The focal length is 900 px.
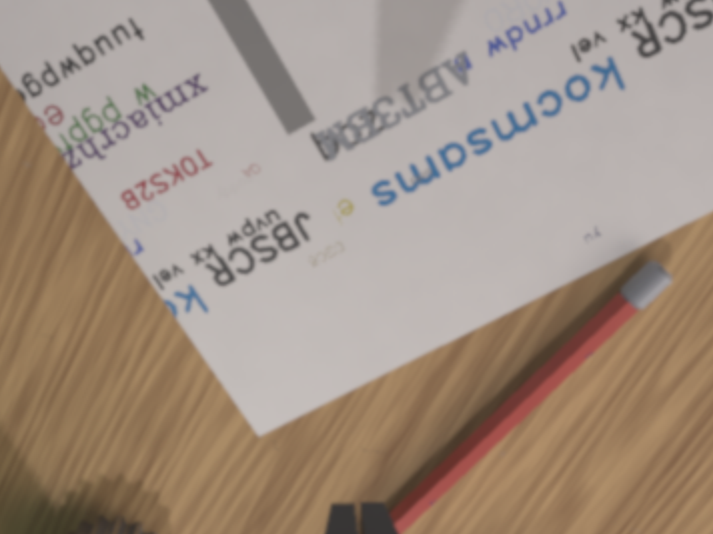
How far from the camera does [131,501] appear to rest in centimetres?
23.7

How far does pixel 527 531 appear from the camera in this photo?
0.804ft

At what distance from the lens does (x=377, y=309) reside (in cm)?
21.8

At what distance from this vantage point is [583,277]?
0.714 feet

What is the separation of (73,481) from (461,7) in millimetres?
153

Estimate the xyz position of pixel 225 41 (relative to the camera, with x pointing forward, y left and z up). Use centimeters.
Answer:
(19.4, 2.8, 4.9)

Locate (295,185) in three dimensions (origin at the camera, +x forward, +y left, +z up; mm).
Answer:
(206, 14, 19)

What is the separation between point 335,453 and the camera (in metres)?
0.23

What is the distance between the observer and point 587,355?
21.8 centimetres

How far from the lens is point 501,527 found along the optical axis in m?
0.24

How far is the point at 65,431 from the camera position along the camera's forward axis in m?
0.23

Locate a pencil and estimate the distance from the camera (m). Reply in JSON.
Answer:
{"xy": [533, 391], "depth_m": 0.221}
